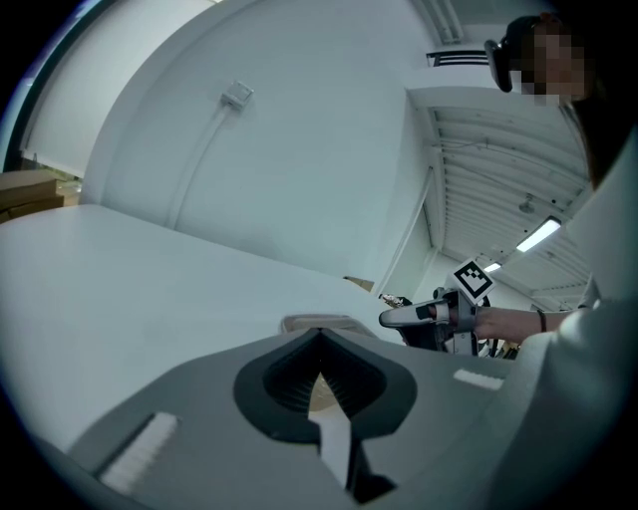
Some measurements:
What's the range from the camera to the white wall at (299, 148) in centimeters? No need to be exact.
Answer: Roughly 57 centimetres
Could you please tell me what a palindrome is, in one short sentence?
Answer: A palindrome is a word or phrase that reads the same forwards and backwards.
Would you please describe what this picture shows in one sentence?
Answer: A fisheye view over a dark gripper shows a white surface, pale walls, and a person at the right whose face is blurred out, with a device bearing a black-and-white square marker near their hand.
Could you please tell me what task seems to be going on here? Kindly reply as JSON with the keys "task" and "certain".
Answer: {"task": "a person appears to be using hand-held grippers at a white surface, but the exact goal is unclear", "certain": false}
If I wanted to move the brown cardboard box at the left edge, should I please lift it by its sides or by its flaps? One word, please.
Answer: Sides
